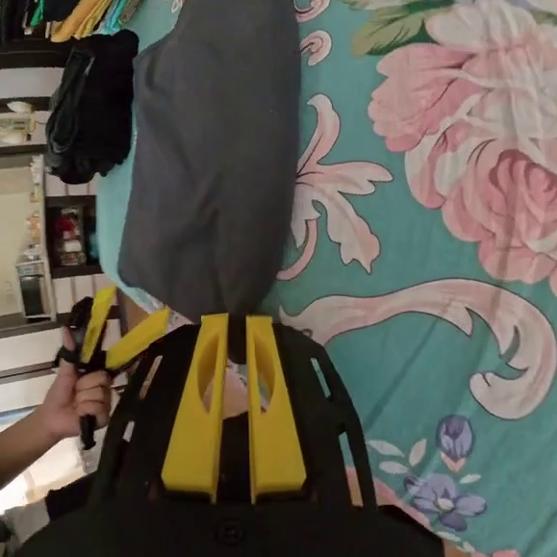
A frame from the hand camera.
- Checking: how far is point <441, 173> from my camera right now? Reply in plain English.
- The depth of point <441, 173> is 0.4 ft.
- Would you say point <28, 217> is behind point <429, 400>, depth-wise, from the camera's view? Answer yes or no.
- Yes.
- Judge whether point <17, 397> lies more than 15 ft away from the camera. Answer yes or no.
- No.
- What's the range from the camera to point <12, 208>? Reply in plain English.
- Point <12, 208> sits 7.2 ft from the camera.
